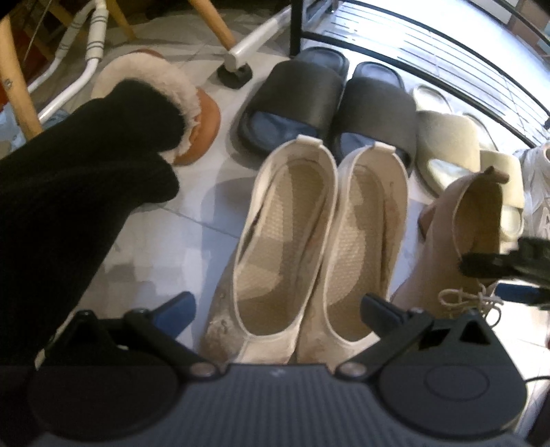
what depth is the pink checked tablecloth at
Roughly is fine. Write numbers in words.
Pink checked tablecloth not visible
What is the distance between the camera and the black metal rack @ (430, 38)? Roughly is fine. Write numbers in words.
Forty-four centimetres
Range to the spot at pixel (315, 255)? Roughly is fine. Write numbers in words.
Nineteen centimetres
